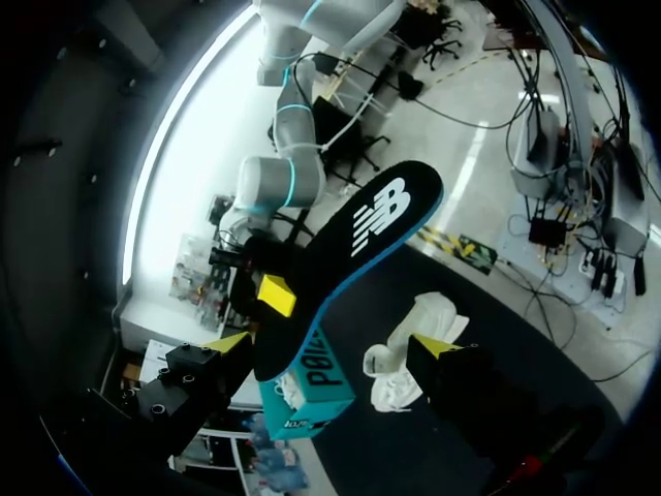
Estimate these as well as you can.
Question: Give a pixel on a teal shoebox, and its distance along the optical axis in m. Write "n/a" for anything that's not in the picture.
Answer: (311, 388), 0.5 metres

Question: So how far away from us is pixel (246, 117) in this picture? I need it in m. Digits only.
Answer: 2.4

